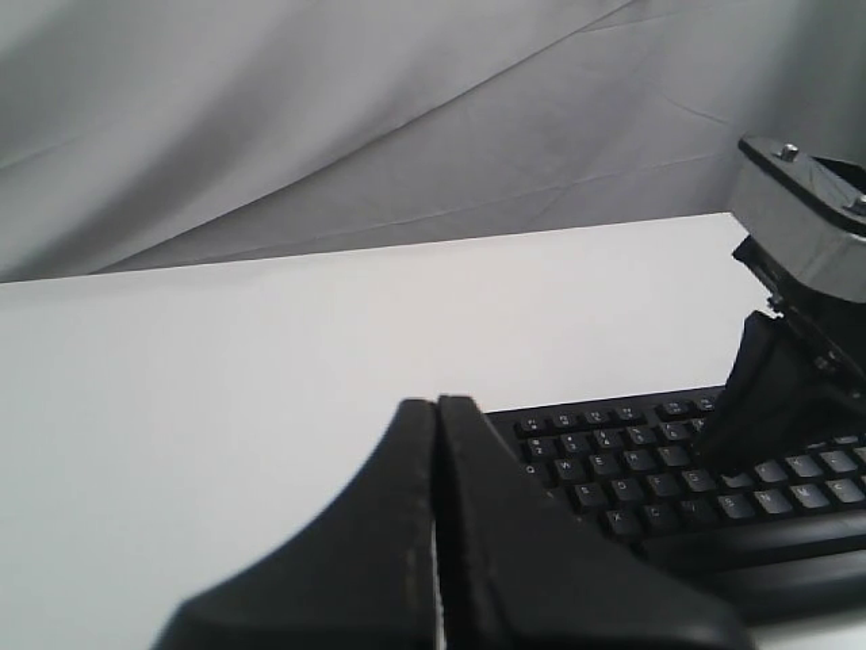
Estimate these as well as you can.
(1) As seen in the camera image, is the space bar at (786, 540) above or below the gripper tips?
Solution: below
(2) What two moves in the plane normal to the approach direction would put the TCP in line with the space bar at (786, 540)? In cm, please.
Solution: right by 16.9 / down by 15.1
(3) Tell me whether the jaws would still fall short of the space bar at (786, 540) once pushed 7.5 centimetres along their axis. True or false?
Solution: true
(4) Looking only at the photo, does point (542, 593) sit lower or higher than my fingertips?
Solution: lower
